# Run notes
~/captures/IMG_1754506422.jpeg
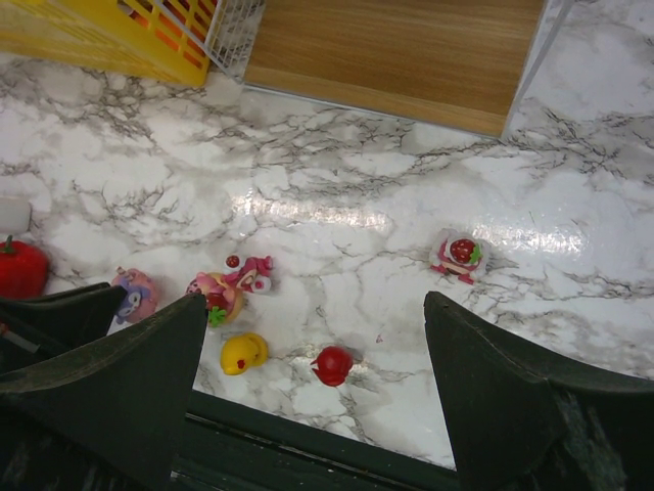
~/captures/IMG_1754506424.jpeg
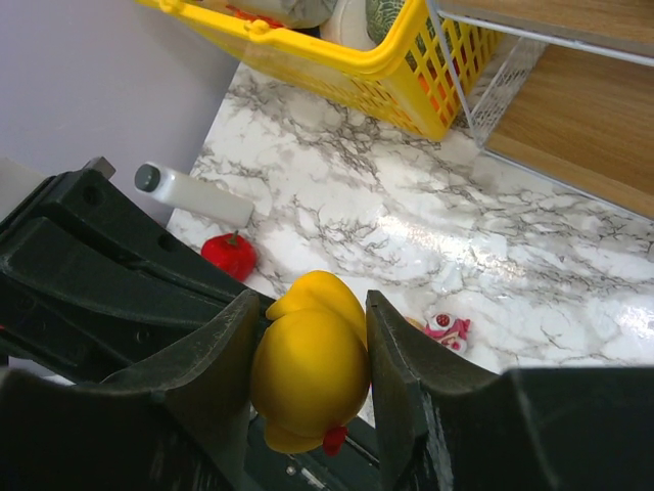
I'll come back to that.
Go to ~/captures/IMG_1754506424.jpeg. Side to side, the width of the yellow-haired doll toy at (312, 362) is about 36 millimeters.
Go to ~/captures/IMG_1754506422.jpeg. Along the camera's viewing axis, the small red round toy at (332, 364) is 379 millimeters out.
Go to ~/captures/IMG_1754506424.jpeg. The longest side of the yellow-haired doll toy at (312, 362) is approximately 62 millimeters.
